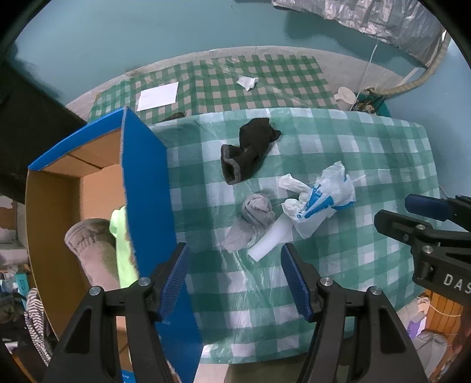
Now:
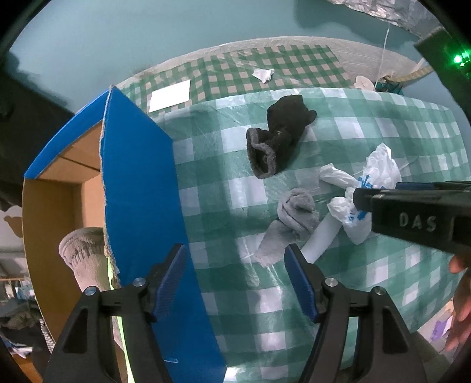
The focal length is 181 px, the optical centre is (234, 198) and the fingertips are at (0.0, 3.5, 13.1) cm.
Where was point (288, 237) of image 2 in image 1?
[249, 230]
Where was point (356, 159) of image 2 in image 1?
[313, 171]
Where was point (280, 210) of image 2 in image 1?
[244, 209]
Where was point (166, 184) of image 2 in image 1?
[160, 185]
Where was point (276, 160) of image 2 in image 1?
[241, 172]
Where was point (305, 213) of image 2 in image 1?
[262, 212]
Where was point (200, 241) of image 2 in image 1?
[181, 231]
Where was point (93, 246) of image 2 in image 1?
[97, 234]
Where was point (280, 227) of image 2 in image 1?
[243, 223]
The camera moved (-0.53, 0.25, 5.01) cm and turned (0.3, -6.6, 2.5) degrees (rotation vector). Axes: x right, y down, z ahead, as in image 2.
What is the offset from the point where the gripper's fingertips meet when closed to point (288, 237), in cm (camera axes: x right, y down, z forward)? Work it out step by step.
Same point in image 1: (249, 230)
Lens distortion: too large to triangulate
Estimated depth ≈ 15.0 cm
Right of the camera ≈ 4.7 cm
Down from the camera ≈ 3.4 cm
From the fingertips = (right, down, depth) − fingertips = (4.7, 3.4, 15.0) − (0.0, 3.5, 13.1) = (4.7, -0.1, 1.9) cm
Between the fingers? no
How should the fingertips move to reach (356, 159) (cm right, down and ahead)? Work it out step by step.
Same point in image 1: (313, 171)
Lens distortion: too large to triangulate
Estimated depth ≈ 16.9 cm
Right of the camera ≈ 13.9 cm
Down from the camera ≈ -4.5 cm
From the fingertips = (right, down, depth) − fingertips = (13.9, -4.5, 16.9) − (0.0, 3.5, 13.1) = (13.9, -8.0, 3.8) cm
Between the fingers? no
